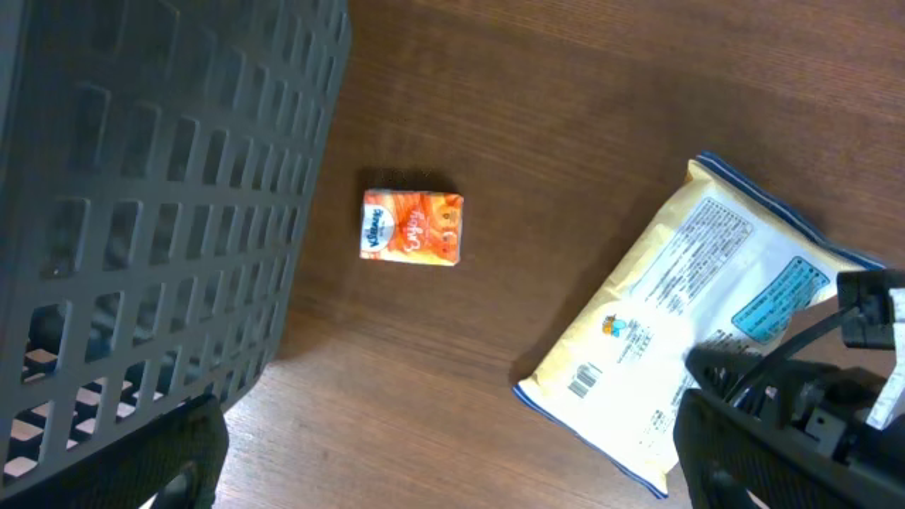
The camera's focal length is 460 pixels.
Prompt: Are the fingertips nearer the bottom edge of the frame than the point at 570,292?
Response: yes

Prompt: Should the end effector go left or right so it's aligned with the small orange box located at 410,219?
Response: left

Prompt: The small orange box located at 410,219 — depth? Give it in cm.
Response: 34.3 centimetres

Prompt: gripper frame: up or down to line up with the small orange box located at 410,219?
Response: down

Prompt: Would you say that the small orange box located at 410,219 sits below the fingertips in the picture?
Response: no

